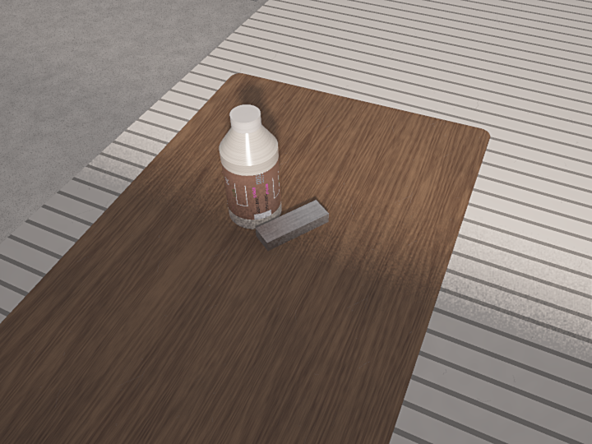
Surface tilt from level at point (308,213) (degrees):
0 degrees
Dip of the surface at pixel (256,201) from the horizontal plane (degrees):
90 degrees
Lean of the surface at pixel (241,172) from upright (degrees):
0 degrees
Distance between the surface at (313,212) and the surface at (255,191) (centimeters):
7.5 centimetres
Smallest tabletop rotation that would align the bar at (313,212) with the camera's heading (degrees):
59 degrees
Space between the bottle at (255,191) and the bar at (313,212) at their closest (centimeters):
0.6 centimetres
